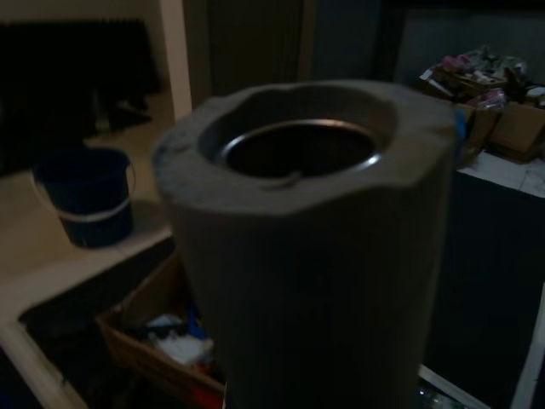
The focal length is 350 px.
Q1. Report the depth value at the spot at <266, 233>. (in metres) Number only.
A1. 0.057

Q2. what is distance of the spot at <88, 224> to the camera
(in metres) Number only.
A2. 1.138

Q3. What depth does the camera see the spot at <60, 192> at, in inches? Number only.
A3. 41.9

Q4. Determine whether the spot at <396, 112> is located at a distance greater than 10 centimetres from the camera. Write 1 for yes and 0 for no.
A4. 0

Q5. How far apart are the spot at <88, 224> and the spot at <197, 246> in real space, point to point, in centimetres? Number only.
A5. 122.6

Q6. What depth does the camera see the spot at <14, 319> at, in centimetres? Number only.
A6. 94.3

